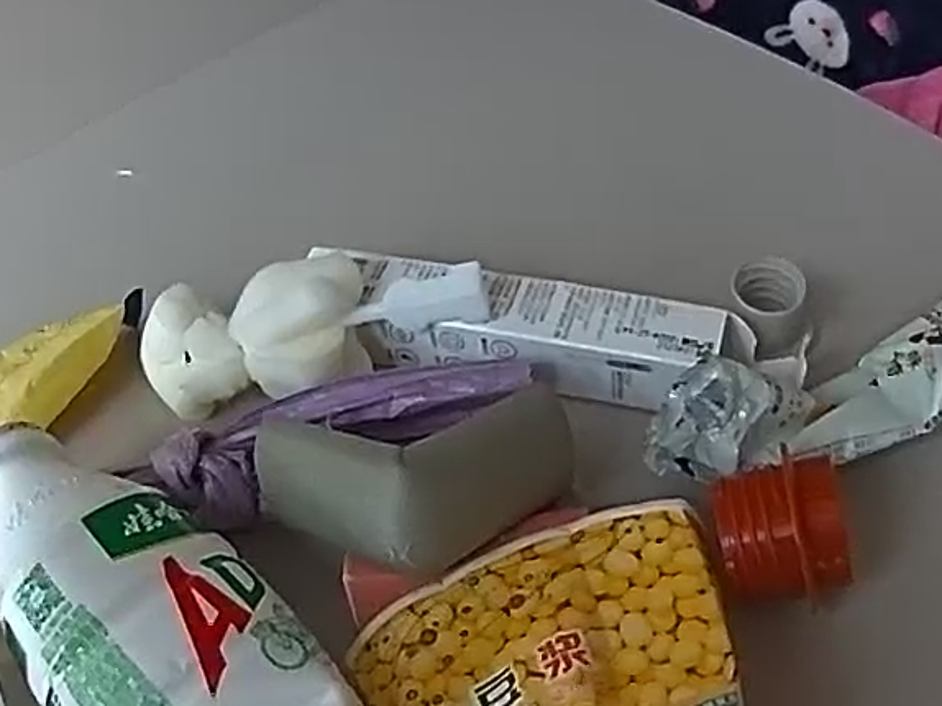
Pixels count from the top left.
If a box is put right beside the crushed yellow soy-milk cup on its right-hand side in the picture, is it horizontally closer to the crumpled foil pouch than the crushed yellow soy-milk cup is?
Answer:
yes
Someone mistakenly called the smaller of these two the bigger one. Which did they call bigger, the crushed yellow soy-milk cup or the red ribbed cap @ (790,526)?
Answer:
the red ribbed cap
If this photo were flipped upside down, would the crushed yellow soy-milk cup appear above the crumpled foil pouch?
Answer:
yes
